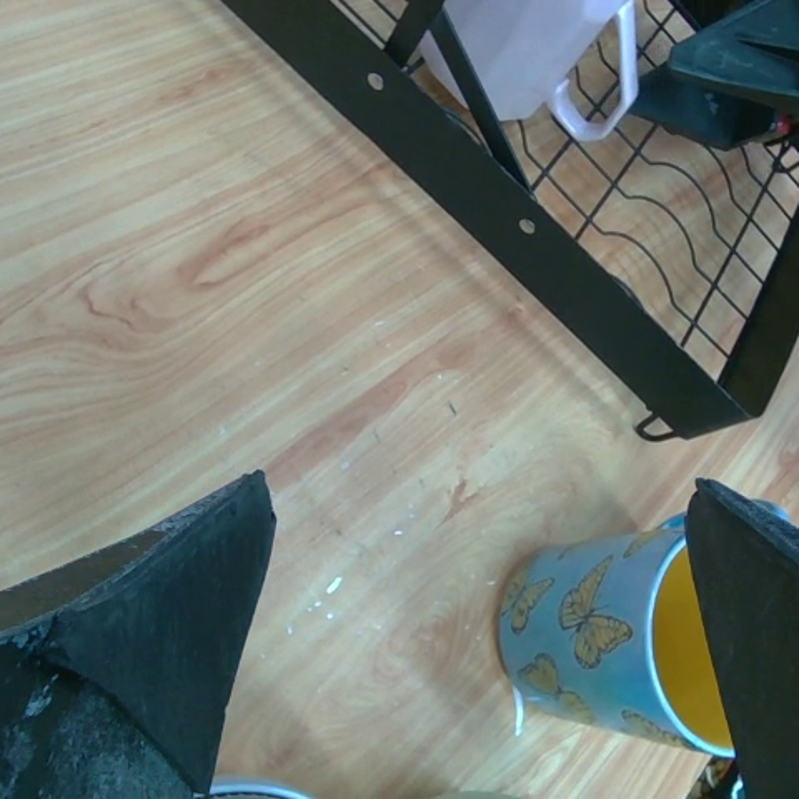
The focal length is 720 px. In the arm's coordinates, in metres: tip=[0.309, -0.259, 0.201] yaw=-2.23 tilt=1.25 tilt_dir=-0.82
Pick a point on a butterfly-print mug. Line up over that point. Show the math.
Butterfly-print mug: at (603, 645)
Going straight down, the gripper lands at: (285, 570)
Offset right in the image ≈ 0.105 m
Offset up in the image ≈ -0.030 m
Image right, in the arm's axes = (cos(yaw), sin(yaw)) = (cos(-2.23), sin(-2.23)) = (-0.612, -0.790)
Image up, in the arm's axes = (-sin(yaw), cos(yaw)) = (0.790, -0.612)
Move = offset right × image right + offset up × image up = 0.105 × (-0.612, -0.790) + (-0.030) × (0.790, -0.612) = (-0.088, -0.065) m
Target = tip + move = (0.309, -0.259) + (-0.088, -0.065) = (0.221, -0.324) m
Distance to move = √((-0.088)² + (-0.065)²) = 0.109 m
Lined up already (within 0.02 m)? 0.109 ≥ 0.02, so no
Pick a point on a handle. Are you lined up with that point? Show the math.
Handle: at (588, 132)
Going straight down, the gripper lands at: (285, 570)
Offset right in the image ≈ 0.133 m
Offset up in the image ≈ 0.242 m
Image right, in the arm's axes = (cos(yaw), sin(yaw)) = (cos(-2.23), sin(-2.23)) = (-0.612, -0.790)
Image up, in the arm's axes = (-sin(yaw), cos(yaw)) = (0.790, -0.612)
Move = offset right × image right + offset up × image up = 0.133 × (-0.612, -0.790) + 0.242 × (0.790, -0.612) = (0.110, -0.253) m
Target = tip + move = (0.309, -0.259) + (0.110, -0.253) = (0.419, -0.512) m
Distance to move = √(0.110² + (-0.253)²) = 0.276 m
Lined up (within 0.02 m)? 0.276 ≥ 0.02, so no
